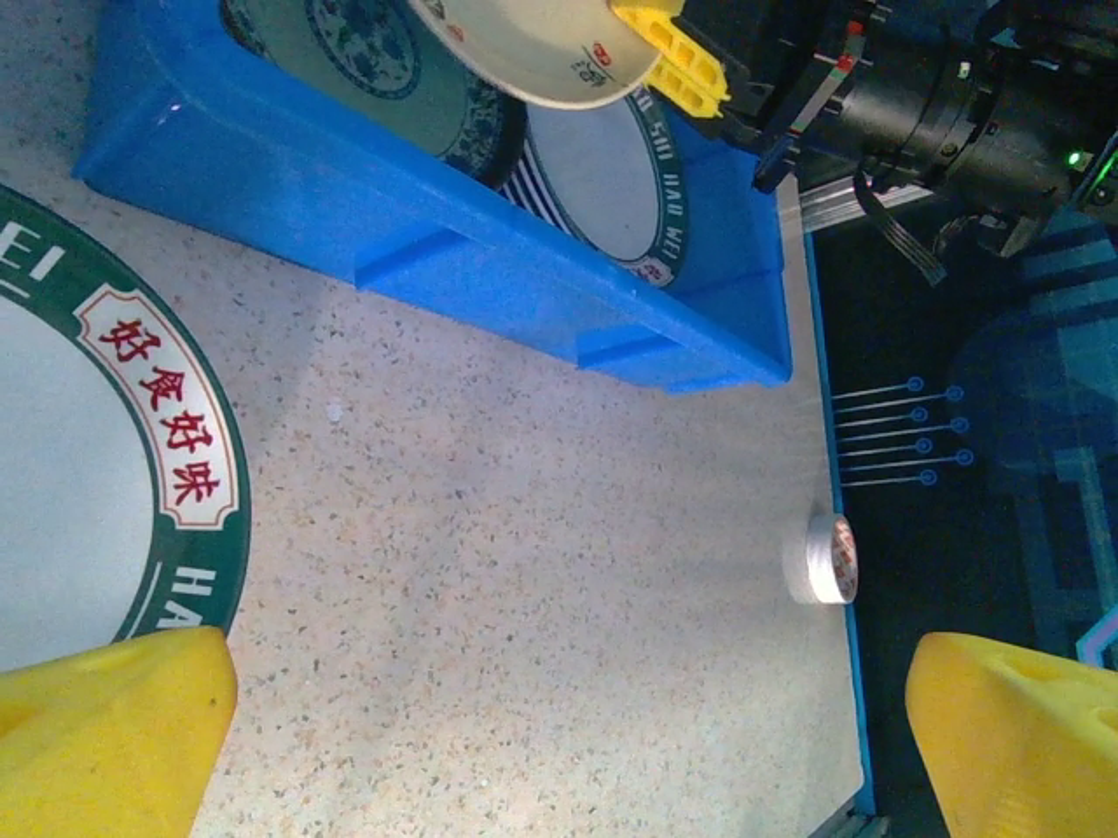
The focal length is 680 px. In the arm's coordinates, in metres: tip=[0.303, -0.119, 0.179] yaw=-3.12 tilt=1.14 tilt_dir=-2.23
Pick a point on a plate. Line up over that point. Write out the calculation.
Plate: pixel (123, 454)
Where the gripper would land: (92, 646)
Offset right in the picture ≈ -0.005 m (measured in the arm's xy plane; from this camera angle, the point appears right of the landing spot)
Offset up in the picture ≈ 0.054 m
Picture right, in the arm's axes = (cos(yaw), sin(yaw)) = (cos(-3.12), sin(-3.12)) = (-1.000, -0.022)
Picture up, in the arm's axes = (-sin(yaw), cos(yaw)) = (0.022, -1.000)
Move = offset right * picture right + offset up * picture up = -0.005 * (-1.000, -0.022) + 0.054 * (0.022, -1.000) = (0.006, -0.054) m
Goal = tip + move = (0.303, -0.119) + (0.006, -0.054) = (0.309, -0.173) m
Distance to move = sqrt(0.006^2 + (-0.054)^2) = 0.054 m
Lined up before moving (within 0.02 m)? 0.054 >= 0.02, so no
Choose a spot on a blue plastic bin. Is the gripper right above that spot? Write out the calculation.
Blue plastic bin: pixel (207, 138)
Where the gripper would land: (92, 646)
Offset right in the picture ≈ -0.020 m (measured in the arm's xy plane; from this camera angle, the point appears right of the landing spot)
Offset up in the picture ≈ 0.126 m
Picture right, in the arm's axes = (cos(yaw), sin(yaw)) = (cos(-3.12), sin(-3.12)) = (-1.000, -0.022)
Picture up, in the arm's axes = (-sin(yaw), cos(yaw)) = (0.022, -1.000)
Move = offset right * picture right + offset up * picture up = -0.020 * (-1.000, -0.022) + 0.126 * (0.022, -1.000) = (0.023, -0.126) m
Goal = tip + move = (0.303, -0.119) + (0.023, -0.126) = (0.326, -0.245) m
Distance to move = sqrt(0.023^2 + (-0.126)^2) = 0.128 m
Lined up (within 0.02 m)? 0.128 >= 0.02, so no
